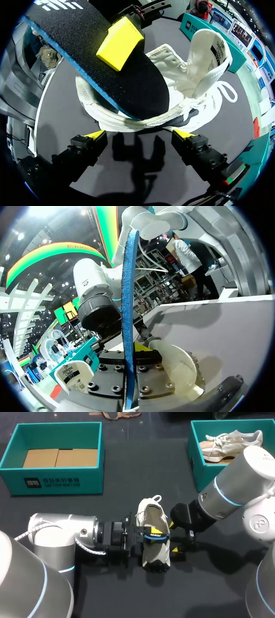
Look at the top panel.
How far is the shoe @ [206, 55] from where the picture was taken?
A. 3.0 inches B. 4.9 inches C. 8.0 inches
A. 3.0 inches
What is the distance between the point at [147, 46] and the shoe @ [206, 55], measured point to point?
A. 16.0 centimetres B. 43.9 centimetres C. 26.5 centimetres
C. 26.5 centimetres
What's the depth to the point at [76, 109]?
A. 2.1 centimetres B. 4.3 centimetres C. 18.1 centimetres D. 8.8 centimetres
C. 18.1 centimetres
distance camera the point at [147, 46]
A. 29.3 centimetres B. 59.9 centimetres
A. 29.3 centimetres
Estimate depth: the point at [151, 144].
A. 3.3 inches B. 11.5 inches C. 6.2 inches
C. 6.2 inches
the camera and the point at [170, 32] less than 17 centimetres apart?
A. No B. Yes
A. No
